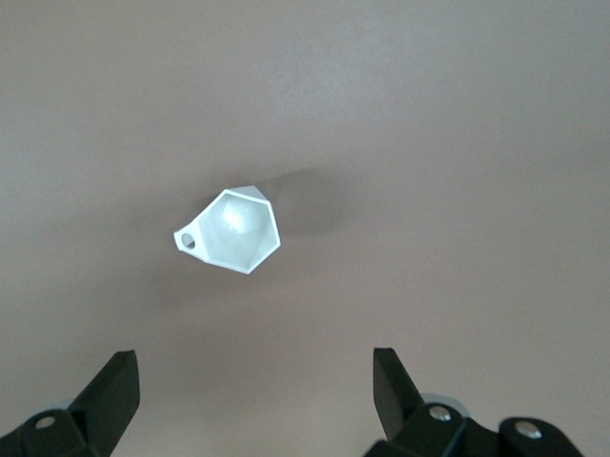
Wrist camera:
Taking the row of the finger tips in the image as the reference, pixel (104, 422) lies below it.
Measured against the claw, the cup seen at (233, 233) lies left.
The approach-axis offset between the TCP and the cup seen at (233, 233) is 13 inches.
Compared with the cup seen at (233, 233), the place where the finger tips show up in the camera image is lower.
